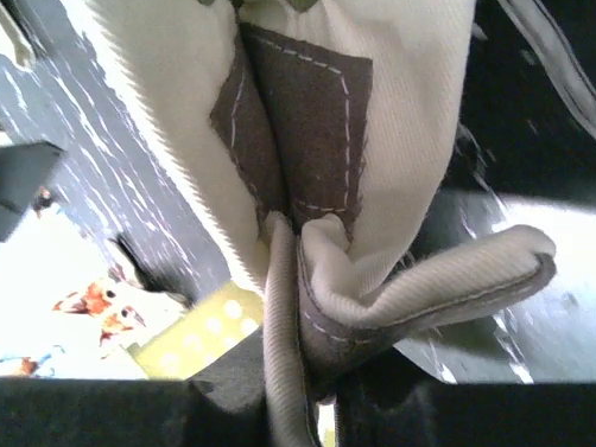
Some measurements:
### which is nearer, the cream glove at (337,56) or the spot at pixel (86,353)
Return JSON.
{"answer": "cream glove at (337,56)"}

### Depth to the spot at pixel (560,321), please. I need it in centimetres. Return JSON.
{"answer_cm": 13.1}

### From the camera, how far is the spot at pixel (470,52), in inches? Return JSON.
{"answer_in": 4.1}

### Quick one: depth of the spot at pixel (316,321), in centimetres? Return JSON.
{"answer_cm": 8.4}

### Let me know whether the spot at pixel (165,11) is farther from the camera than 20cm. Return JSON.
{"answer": false}

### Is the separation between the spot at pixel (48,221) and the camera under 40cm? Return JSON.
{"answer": false}

